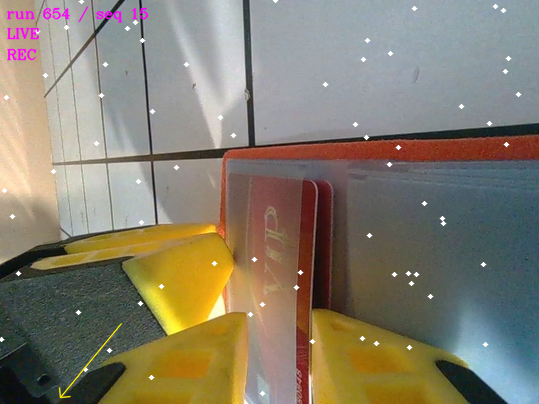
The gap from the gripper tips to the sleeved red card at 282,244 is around 1 inch.
